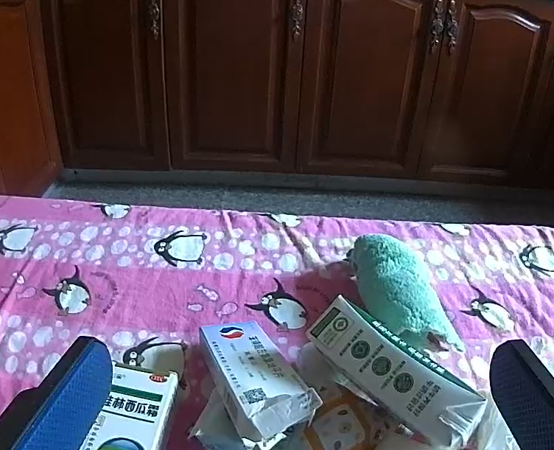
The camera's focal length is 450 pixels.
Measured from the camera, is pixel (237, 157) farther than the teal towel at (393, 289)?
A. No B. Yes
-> B.
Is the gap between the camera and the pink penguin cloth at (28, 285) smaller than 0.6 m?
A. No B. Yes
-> B.
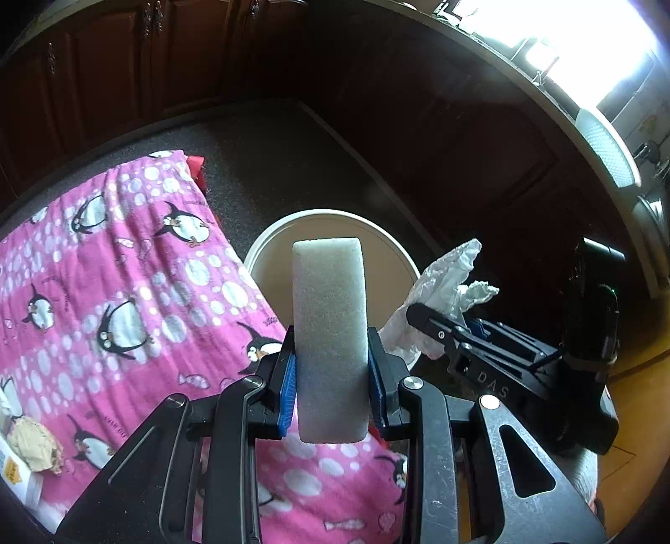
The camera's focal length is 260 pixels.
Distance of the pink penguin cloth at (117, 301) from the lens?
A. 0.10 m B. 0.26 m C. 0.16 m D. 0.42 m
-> C.
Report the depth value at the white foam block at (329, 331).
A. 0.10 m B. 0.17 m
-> A.
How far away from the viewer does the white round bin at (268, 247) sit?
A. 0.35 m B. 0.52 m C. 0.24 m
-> A.
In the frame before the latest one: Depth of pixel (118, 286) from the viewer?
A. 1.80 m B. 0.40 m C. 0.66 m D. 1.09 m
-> B.
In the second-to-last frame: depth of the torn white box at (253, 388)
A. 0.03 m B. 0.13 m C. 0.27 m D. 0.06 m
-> C.
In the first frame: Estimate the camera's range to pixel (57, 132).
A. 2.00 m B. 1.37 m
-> B.
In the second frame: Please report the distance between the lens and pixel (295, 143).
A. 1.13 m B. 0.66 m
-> A.
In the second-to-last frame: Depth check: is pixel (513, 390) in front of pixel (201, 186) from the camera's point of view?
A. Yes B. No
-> A.
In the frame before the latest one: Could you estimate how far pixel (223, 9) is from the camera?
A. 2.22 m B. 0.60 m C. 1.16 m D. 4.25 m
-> C.
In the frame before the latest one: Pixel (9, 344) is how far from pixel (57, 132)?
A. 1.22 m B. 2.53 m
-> A.
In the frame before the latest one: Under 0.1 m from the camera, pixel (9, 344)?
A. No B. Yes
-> A.
